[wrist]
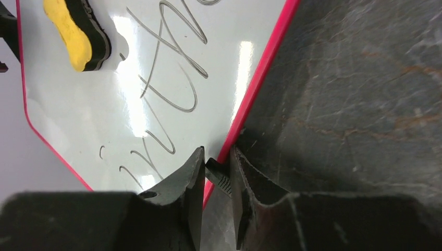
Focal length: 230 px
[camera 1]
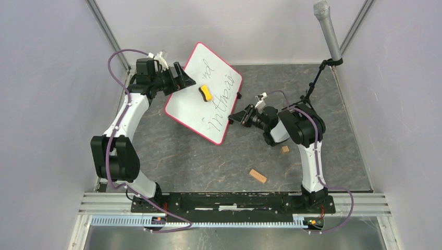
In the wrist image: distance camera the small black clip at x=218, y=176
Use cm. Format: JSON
{"answer_cm": 14}
